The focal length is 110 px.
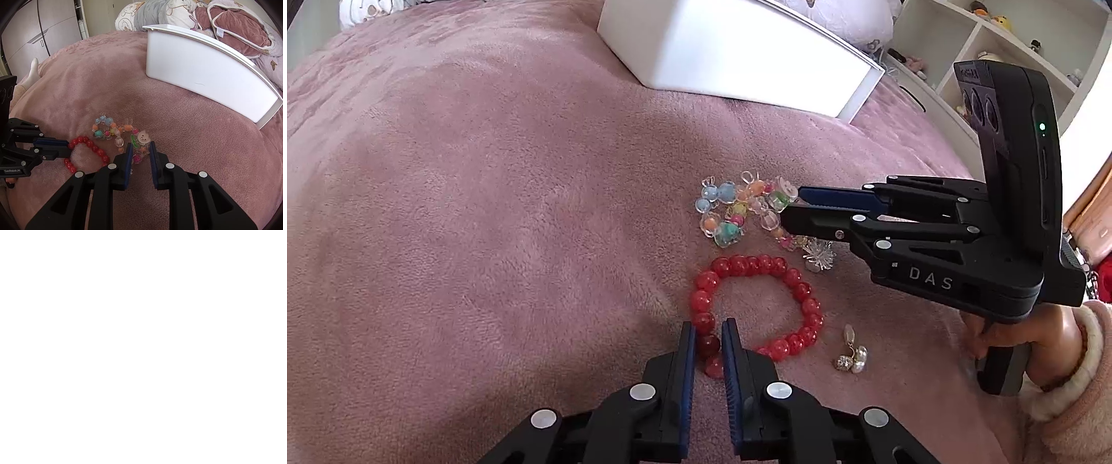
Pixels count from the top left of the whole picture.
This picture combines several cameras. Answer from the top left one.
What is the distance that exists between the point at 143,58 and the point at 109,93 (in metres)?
0.132

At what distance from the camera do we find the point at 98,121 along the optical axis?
5.64 inches

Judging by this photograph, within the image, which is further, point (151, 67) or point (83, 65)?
point (83, 65)

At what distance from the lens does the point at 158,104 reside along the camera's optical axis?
0.163m

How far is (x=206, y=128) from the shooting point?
13.4cm

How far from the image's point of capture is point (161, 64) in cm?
16.4

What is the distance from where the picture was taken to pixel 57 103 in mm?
153

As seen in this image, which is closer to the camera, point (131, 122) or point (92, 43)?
point (131, 122)

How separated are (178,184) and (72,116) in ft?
0.552

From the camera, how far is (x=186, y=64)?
0.143 m

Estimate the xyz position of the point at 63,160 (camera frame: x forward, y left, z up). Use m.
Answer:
(0.112, 0.106, -0.059)

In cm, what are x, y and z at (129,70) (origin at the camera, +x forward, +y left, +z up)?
(20.7, 2.4, 9.5)

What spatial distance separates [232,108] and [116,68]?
25.0cm

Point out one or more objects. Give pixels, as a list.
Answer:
- wardrobe (44, 26)

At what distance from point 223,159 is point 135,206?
0.389 ft

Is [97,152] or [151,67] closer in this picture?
[97,152]

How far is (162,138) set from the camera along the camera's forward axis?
5.21 inches

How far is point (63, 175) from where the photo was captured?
0.326 feet
